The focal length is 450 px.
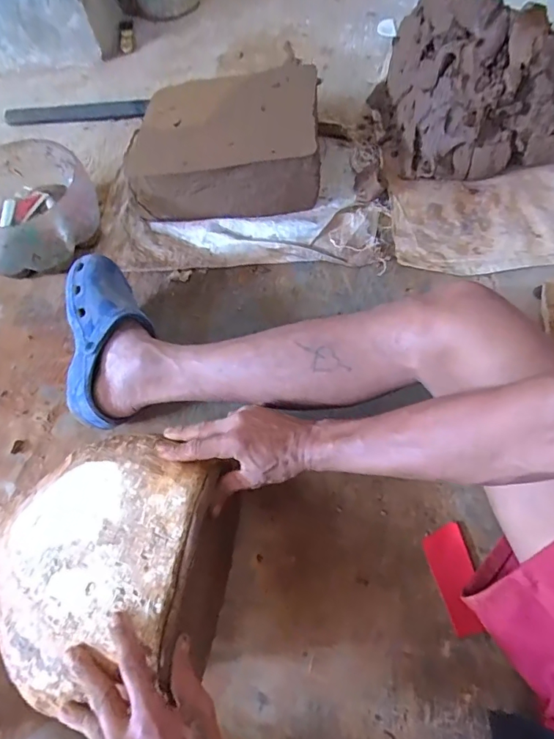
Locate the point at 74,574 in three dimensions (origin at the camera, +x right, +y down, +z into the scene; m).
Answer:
(-0.198, 0.200, 0.440)

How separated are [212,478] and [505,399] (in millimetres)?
297

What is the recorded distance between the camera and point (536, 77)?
0.684 m

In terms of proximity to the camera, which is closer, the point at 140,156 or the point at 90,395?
the point at 90,395

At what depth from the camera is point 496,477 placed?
38.8 cm

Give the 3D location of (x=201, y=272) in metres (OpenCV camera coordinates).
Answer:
(-0.131, -0.168, 0.780)

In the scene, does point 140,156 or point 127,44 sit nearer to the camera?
point 140,156

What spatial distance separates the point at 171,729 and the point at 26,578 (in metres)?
0.207

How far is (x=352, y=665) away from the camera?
48.2 cm

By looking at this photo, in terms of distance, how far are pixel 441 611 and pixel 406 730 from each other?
0.383 feet

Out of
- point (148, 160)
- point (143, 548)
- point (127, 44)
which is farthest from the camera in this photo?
point (127, 44)

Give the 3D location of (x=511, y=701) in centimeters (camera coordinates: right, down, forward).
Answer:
(23.5, 33.3, 45.4)

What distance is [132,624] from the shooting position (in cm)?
40.0

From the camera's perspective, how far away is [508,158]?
760 millimetres

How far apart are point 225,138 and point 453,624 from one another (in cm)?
77.3

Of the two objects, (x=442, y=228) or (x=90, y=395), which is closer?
(x=90, y=395)

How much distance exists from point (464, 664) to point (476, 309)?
14.52 inches

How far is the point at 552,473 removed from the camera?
359mm

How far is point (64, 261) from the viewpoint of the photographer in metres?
0.788

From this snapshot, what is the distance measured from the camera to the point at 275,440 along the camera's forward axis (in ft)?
1.588

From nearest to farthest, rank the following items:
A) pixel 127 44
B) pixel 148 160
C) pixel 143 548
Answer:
pixel 143 548 → pixel 148 160 → pixel 127 44

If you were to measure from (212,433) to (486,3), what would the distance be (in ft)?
2.469

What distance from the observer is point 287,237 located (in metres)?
0.779
